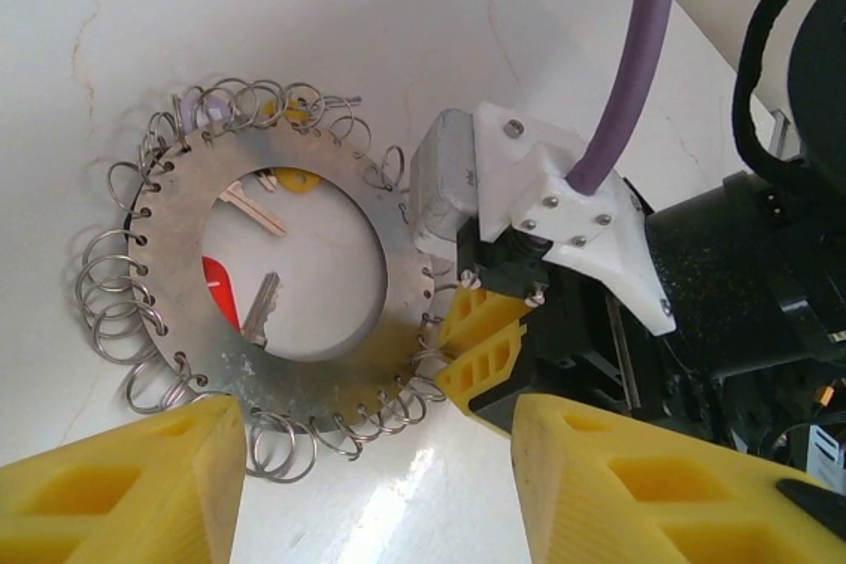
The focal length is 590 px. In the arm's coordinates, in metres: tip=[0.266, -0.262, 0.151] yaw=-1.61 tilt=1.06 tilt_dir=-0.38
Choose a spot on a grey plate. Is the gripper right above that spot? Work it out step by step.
Grey plate: at (300, 390)
Going straight down, the gripper lands at: (175, 484)
Gap right in the image ≈ 0.042 m
Gap up in the image ≈ 0.035 m
Image right, in the arm's axes = (cos(yaw), sin(yaw)) = (cos(-1.61), sin(-1.61)) = (-0.039, -0.999)
Image up, in the arm's axes = (-sin(yaw), cos(yaw)) = (0.999, -0.039)
Move = gap right × image right + gap up × image up = 0.042 × (-0.039, -0.999) + 0.035 × (0.999, -0.039) = (0.033, -0.043) m
New position = tip + move = (0.266, -0.262) + (0.033, -0.043) = (0.299, -0.305) m
Distance to move = √(0.033² + (-0.043)²) = 0.054 m
Lined up (within 0.02 m)? 0.054 ≥ 0.02, so no
